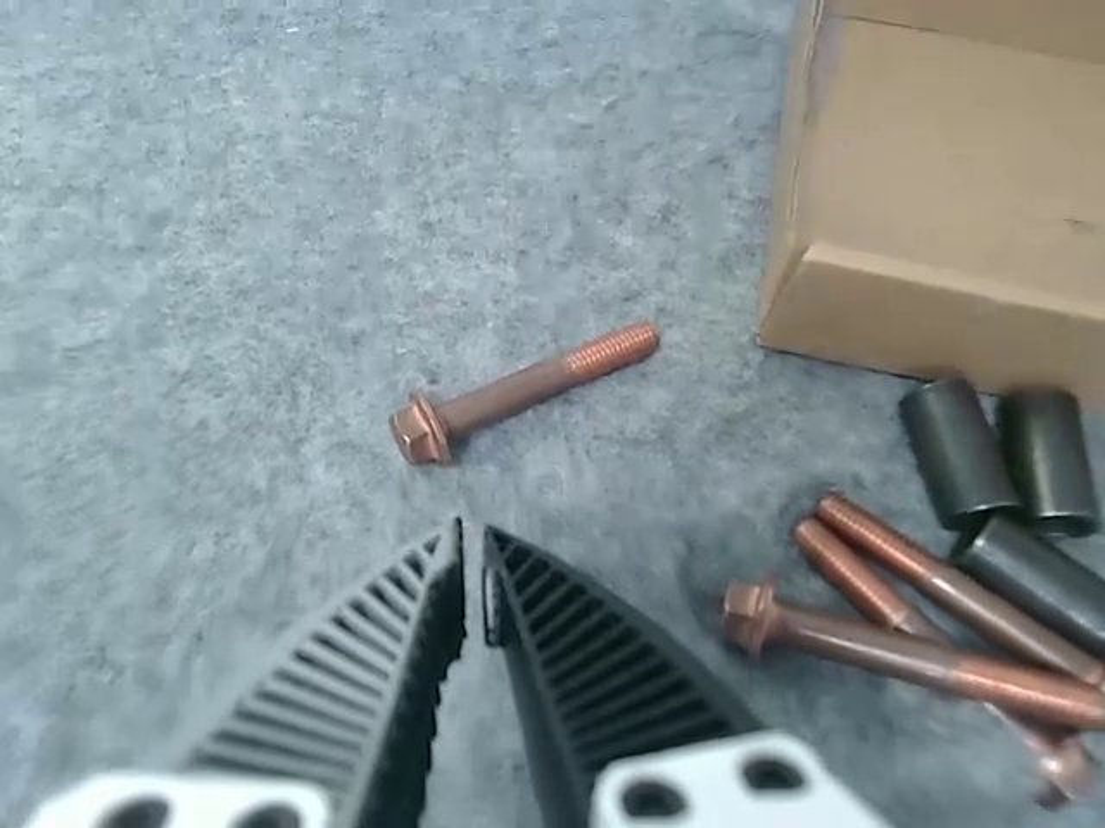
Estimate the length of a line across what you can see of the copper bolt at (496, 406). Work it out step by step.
True size ~ 6.1 cm
Opposite edges: (396, 438), (630, 365)
Apparent size = sqrt((630 - 396)**2 + (438 - 365)**2) = 245 px
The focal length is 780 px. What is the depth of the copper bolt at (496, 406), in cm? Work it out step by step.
Depth = focal length * true size / apparent size = 780 * 6.1 / 245 = 19.4 cm
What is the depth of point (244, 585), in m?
0.176
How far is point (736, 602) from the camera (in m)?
0.162
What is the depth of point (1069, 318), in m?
0.169
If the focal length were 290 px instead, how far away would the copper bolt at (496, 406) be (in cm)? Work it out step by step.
Depth = focal length * true size / apparent size = 290 * 6.1 / 245 = 7.2 cm
